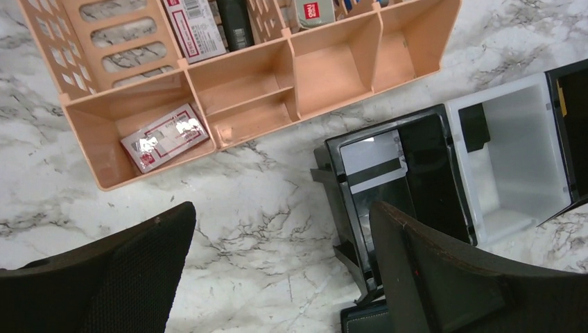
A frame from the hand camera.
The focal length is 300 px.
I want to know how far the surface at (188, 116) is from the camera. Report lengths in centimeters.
29.2cm.
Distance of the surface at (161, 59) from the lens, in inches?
11.3in.
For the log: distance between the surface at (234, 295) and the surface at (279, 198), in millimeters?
113mm.
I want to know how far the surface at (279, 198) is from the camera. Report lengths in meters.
0.322m.
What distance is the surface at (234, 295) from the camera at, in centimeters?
31.6cm.
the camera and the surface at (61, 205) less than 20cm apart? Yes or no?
No.
